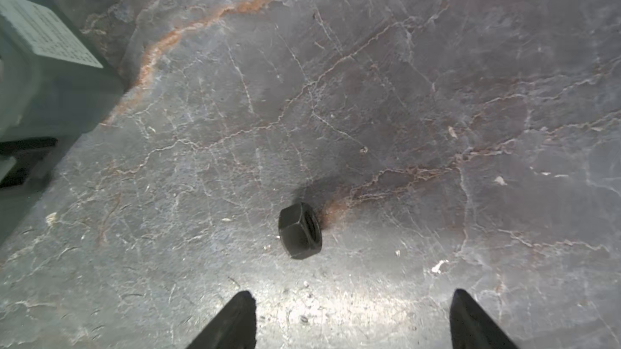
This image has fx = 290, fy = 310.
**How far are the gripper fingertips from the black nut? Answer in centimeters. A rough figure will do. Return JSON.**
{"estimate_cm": 4}

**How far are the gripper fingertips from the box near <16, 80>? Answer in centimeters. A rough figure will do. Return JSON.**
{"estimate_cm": 13}

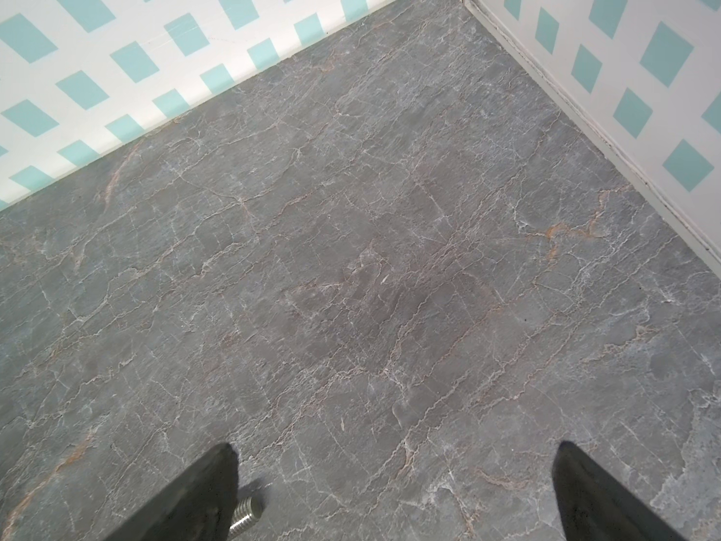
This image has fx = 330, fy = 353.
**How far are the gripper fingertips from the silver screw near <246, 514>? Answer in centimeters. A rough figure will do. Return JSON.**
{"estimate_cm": 17}

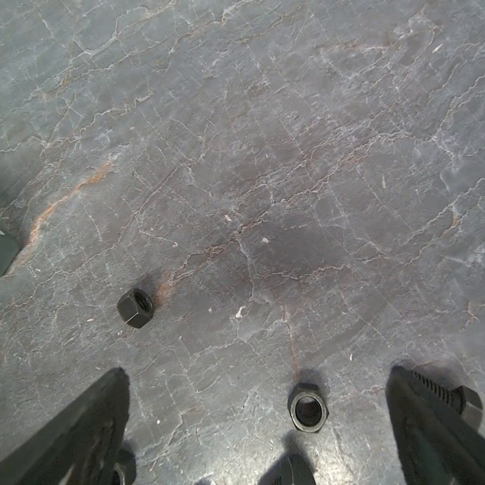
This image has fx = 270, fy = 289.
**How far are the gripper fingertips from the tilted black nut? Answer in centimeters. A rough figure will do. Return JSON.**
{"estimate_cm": 10}

